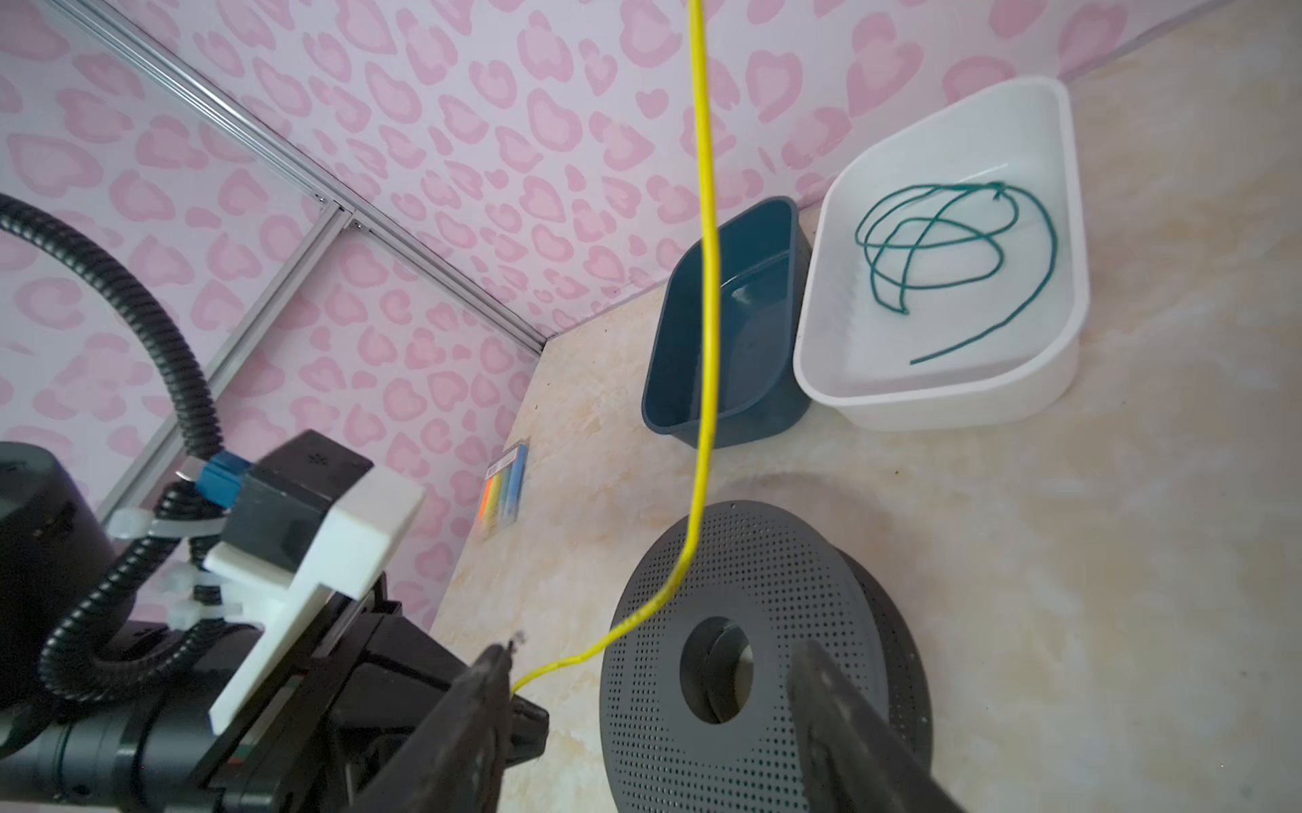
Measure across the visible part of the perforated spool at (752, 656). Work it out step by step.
True size ≈ 20.2 cm
Opposite edges: (605, 656), (917, 656)
Size in pixels = 917 − 605 = 312 px
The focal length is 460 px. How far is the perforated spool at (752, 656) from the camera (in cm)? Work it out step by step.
Distance from the camera = focal length × true size ÷ size in pixels = 460 × 20.2 ÷ 312 = 29.8 cm
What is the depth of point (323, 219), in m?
0.72
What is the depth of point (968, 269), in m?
0.35
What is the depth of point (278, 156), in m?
0.69
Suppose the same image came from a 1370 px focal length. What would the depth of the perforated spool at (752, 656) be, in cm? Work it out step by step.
Distance from the camera = focal length × true size ÷ size in pixels = 1370 × 20.2 ÷ 312 = 88.7 cm
